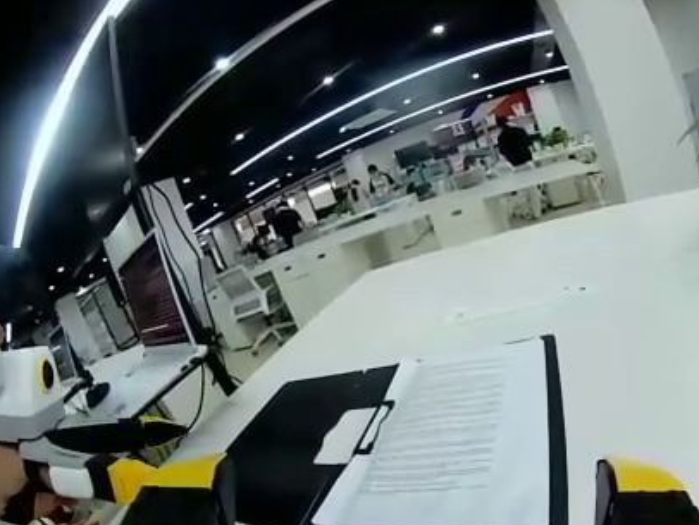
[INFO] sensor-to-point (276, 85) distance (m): 4.14
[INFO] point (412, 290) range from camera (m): 0.92
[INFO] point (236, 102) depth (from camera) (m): 4.15
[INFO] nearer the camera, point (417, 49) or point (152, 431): point (152, 431)
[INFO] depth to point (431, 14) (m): 3.54
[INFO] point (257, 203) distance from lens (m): 6.04
